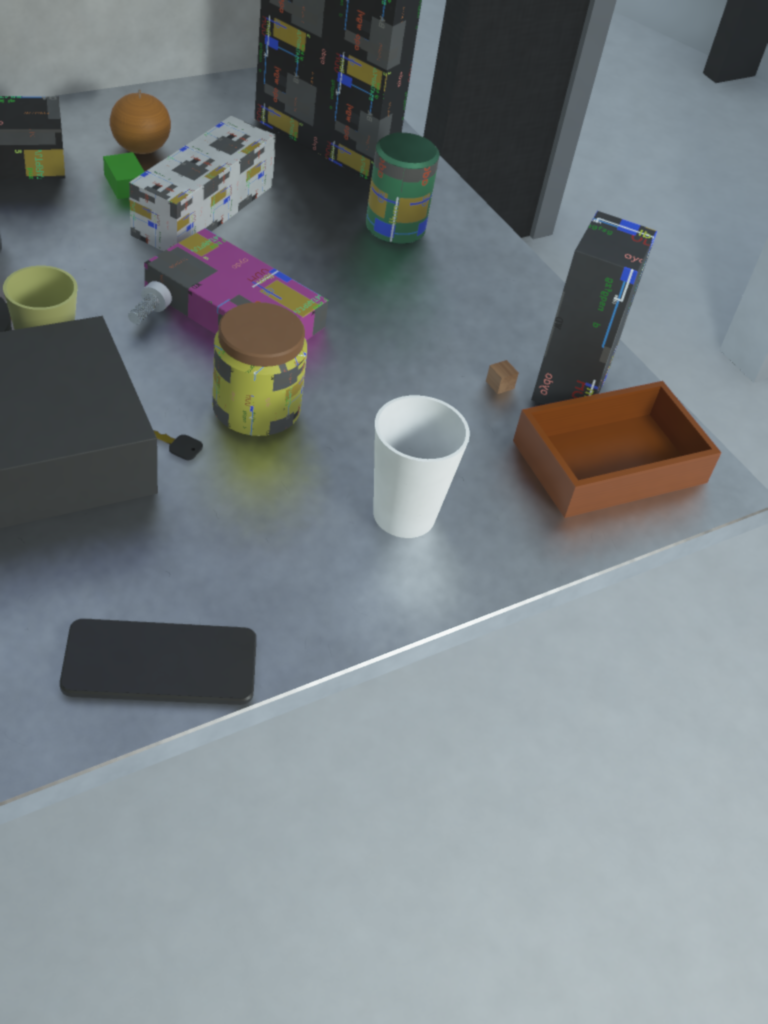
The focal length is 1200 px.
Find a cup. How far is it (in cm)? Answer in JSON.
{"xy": [412, 479], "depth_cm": 105.4}
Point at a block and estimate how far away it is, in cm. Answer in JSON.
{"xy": [502, 376], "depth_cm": 126.6}
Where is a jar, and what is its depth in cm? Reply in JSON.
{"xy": [259, 368], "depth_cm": 112.4}
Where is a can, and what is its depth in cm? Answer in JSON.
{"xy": [401, 187], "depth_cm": 138.2}
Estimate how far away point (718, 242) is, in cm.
280.6
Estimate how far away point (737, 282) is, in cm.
270.4
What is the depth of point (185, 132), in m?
1.551
